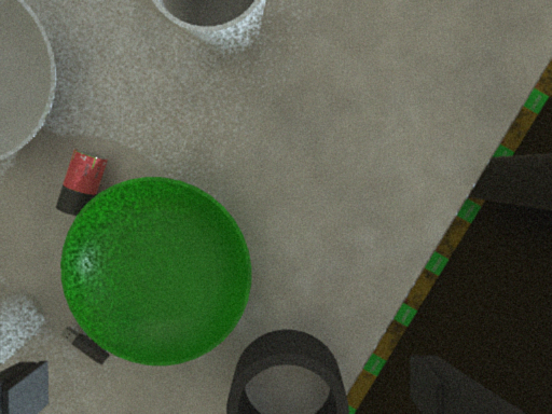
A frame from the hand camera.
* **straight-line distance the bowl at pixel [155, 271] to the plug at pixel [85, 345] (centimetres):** 8.8
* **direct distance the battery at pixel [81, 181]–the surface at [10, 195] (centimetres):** 8.0
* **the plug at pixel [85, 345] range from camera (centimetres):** 35.8
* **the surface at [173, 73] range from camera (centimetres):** 34.5
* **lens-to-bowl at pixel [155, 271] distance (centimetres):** 35.7
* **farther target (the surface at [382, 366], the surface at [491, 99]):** surface at [382, 366]
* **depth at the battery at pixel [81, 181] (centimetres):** 33.0
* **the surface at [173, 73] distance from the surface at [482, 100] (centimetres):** 25.4
